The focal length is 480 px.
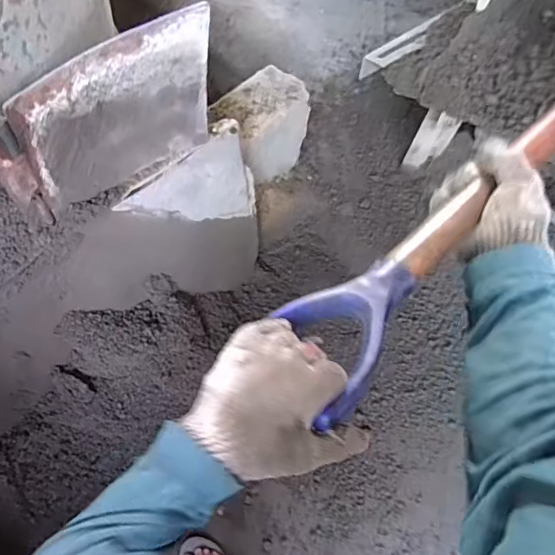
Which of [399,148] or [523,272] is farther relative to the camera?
[399,148]

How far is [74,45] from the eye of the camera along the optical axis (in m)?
0.829

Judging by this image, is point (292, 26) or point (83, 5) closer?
point (83, 5)

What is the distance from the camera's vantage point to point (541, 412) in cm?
40.8

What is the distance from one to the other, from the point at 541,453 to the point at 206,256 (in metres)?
1.037

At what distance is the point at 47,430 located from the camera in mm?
1121

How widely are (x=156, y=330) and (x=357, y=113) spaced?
103.4 cm

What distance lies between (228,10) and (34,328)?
4.786 feet

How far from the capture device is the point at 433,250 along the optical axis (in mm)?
506

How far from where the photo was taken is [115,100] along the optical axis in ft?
2.812

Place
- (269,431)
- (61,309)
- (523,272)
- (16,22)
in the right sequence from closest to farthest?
(269,431) → (523,272) → (16,22) → (61,309)

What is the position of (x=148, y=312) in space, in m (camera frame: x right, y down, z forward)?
(-0.341, 0.093, 1.215)

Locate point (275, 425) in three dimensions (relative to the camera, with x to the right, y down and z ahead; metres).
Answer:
(-0.005, 0.116, 0.373)

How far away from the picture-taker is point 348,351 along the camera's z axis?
1.481 meters

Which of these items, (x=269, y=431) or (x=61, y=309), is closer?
(x=269, y=431)

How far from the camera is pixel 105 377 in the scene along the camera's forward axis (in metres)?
1.154

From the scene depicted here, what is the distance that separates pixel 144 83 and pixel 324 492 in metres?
1.069

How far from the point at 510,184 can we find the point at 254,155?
2.941 feet

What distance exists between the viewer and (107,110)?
0.861m

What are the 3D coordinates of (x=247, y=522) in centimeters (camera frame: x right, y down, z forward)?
(-8.2, 62.9, 120.5)

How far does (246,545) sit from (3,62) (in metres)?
1.166

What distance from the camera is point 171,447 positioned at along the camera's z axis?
0.367 m

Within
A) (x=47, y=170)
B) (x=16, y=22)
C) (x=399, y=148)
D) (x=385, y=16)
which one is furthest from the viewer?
(x=385, y=16)
